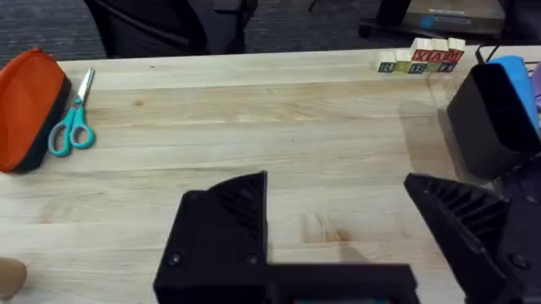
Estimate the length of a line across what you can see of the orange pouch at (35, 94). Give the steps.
Real size ≈ 22.8 cm
Edge pixels: (35, 48), (35, 168)
Size in pixels = 168 − 48 = 120 px
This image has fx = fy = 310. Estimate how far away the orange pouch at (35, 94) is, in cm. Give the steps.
Depth = focal length × real size / size in pixels = 310 × 22.8 / 120 = 58.9 cm
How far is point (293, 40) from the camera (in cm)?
190.0
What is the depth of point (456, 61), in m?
0.604
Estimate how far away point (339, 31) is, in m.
1.926
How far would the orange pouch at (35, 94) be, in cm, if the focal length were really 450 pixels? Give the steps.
Depth = focal length × real size / size in pixels = 450 × 22.8 / 120 = 85.5 cm
